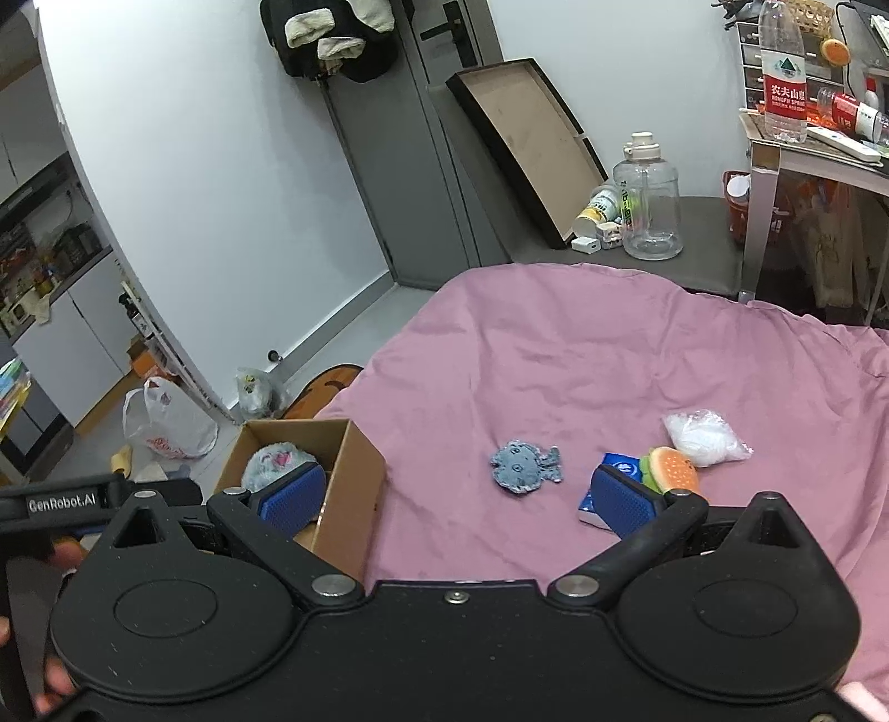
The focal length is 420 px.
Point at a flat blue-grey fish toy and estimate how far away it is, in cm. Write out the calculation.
Position in the image: (525, 464)
Opposite edges: (492, 470), (561, 463)
Span in the image = sqrt((561 - 492)^2 + (470 - 463)^2) = 69 px
True span: about 6.9 cm
Depth = focal length * true span / span in the image = 420 * 6.9 / 69 = 42.0 cm
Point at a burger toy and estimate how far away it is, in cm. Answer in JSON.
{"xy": [670, 470], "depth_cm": 30.8}
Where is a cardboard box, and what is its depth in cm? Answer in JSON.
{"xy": [356, 461], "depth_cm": 38.2}
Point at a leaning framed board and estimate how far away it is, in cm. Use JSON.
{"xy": [528, 145], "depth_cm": 77.1}
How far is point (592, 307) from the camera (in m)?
0.545
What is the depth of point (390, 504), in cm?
41.9
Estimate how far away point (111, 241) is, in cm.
91.2
